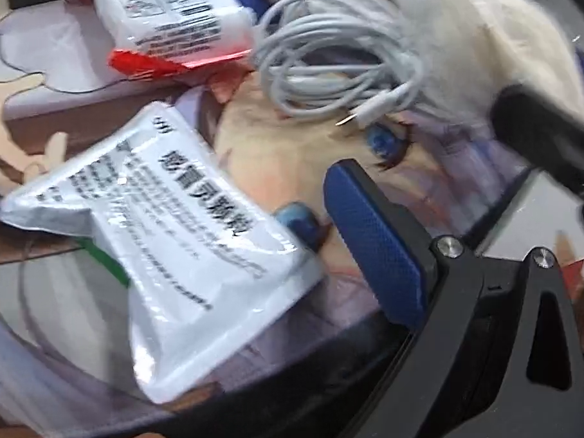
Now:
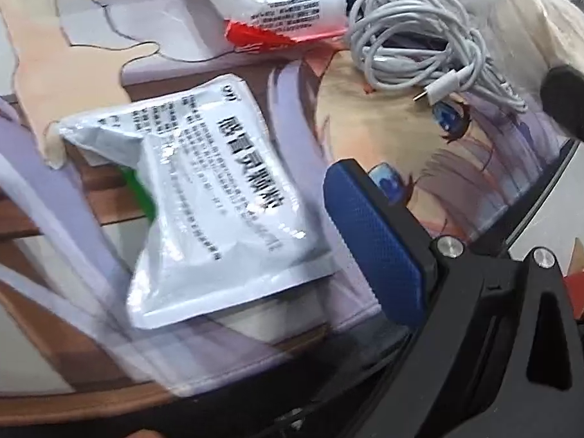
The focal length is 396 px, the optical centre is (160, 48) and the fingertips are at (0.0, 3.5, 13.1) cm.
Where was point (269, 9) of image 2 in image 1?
[156, 33]
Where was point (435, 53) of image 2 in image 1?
[368, 68]
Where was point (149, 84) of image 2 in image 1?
[33, 119]
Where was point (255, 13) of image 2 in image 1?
[139, 38]
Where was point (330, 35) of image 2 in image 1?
[234, 56]
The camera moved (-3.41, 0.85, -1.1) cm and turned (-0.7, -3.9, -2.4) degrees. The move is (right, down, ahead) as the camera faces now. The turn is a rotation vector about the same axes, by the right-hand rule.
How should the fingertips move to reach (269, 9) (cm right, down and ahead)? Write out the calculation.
Same point in image 1: (156, 33)
Lens distortion: small
Without the rotation = (156, 33) rotated by (0.7, 3.9, 2.4) degrees = (184, 29)
Disparity in x = 184 − 269 = -85 px
Pixels from centre = 184 − 160 = 24 px
Depth = (focal length × move right − pixels from centre × move ahead) / disparity = (396 × (-3.41) − 24 × (-1.1)) / (-85) = (-1350.36 − (-26.4)) / (-85) = -1323.96 / (-85) = 15.6 cm
Right of the camera ≈ 4.4 cm
Down from the camera ≈ -1.6 cm
From the fingertips = (right, down, depth) − fingertips = (4.4, -1.6, 15.6) − (0.0, 3.5, 13.1) = (4.4, -5.1, 2.5) cm
Would closing now pinch that exact spot? no
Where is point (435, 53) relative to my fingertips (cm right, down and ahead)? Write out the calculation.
Same point in image 1: (368, 68)
Lens distortion: too large to triangulate
Estimated depth ≈ 15.6 cm
Right of the camera ≈ 13.1 cm
Down from the camera ≈ 0.2 cm
From the fingertips = (right, down, depth) − fingertips = (13.1, 0.2, 15.6) − (0.0, 3.5, 13.1) = (13.1, -3.3, 2.5) cm
Would closing now pinch that exact spot? no
